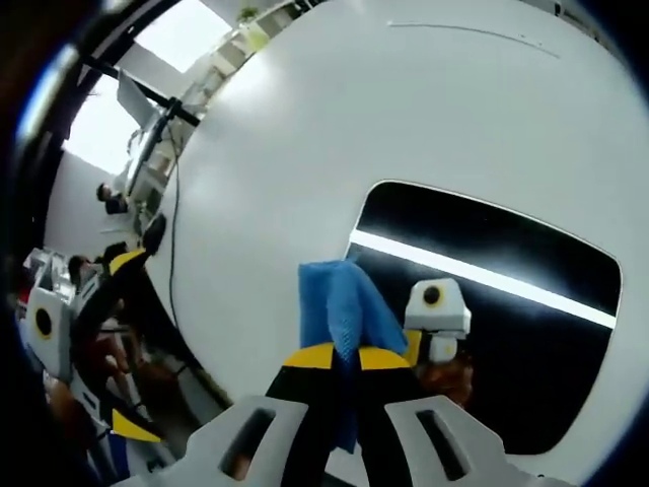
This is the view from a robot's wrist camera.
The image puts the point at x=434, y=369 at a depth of 10.2 cm.
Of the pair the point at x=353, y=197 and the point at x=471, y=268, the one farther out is the point at x=353, y=197.
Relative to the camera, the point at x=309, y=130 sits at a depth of 20.2 cm.
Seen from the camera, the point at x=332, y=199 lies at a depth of 17.0 cm.
